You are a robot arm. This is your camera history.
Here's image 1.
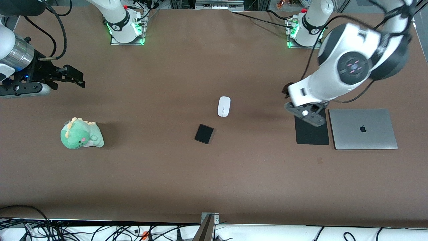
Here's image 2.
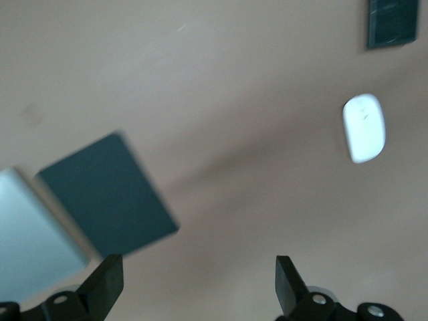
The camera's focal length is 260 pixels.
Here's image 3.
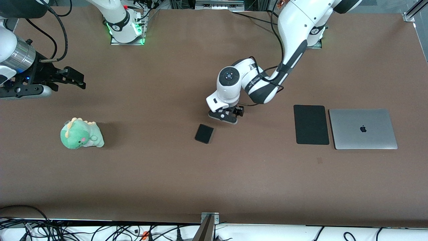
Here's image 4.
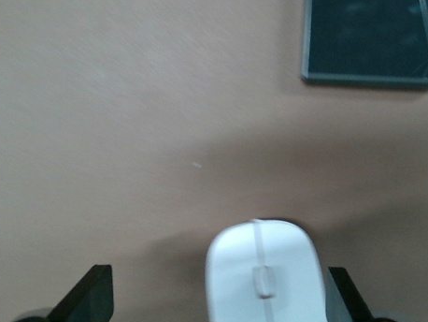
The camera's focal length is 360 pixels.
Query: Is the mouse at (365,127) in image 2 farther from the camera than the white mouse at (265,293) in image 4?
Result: Yes
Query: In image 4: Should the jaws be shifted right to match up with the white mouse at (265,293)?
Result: Yes
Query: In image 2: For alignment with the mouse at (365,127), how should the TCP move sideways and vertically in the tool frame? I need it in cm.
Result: 25.9 centimeters to the right, 9.9 centimeters up
